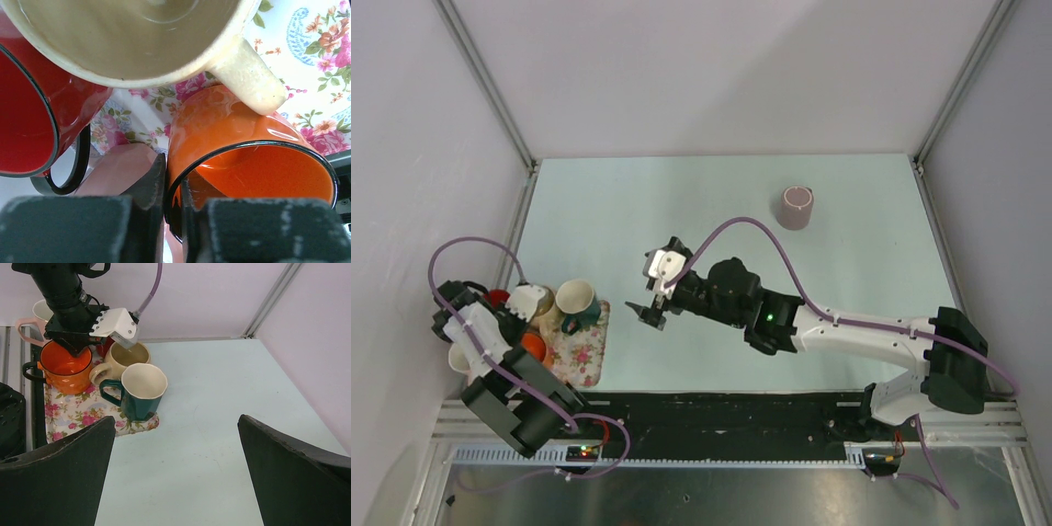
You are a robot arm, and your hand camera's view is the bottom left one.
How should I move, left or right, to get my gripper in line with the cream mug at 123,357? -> left
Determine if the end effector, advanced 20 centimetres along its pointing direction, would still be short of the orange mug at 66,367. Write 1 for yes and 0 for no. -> 1
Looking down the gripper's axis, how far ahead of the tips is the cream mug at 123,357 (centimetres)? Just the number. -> 29.7
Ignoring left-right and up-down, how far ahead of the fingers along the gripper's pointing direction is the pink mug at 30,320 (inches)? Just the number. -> 11.1
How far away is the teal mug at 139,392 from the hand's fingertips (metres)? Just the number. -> 0.249
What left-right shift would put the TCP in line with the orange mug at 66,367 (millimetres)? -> left by 232
